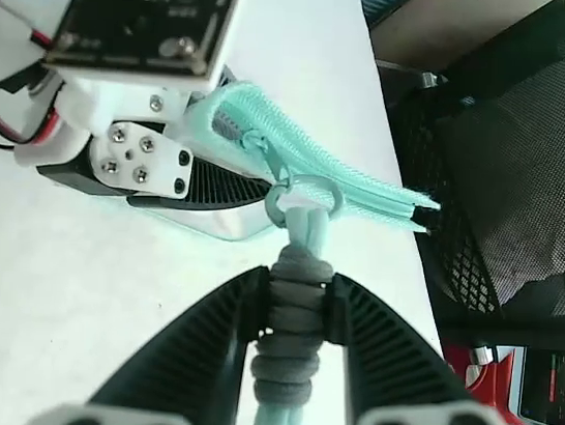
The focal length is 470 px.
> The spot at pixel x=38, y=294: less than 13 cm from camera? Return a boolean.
false
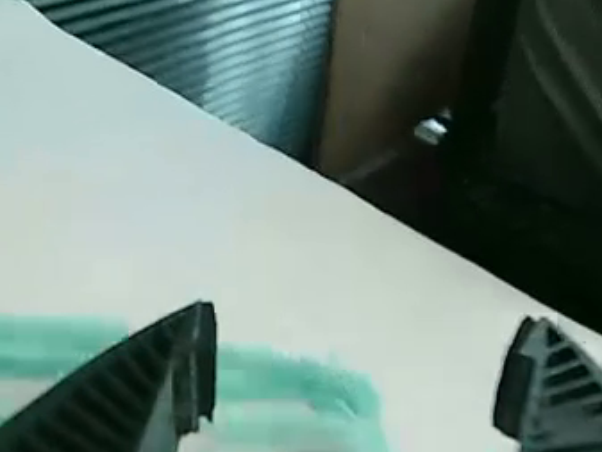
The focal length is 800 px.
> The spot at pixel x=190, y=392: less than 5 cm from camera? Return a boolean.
false
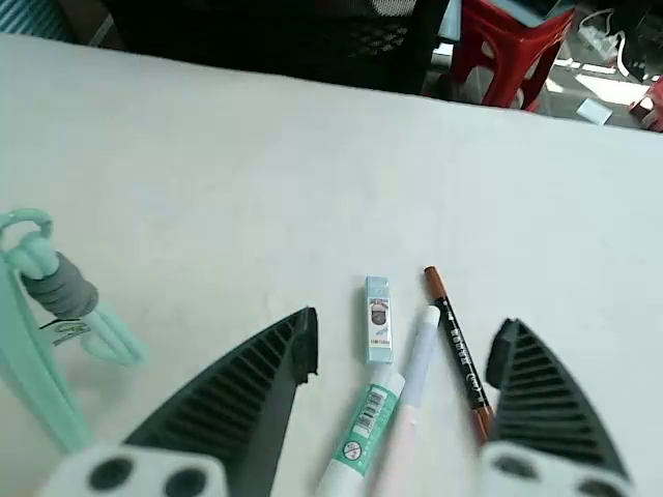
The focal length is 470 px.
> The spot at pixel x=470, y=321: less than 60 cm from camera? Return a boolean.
true
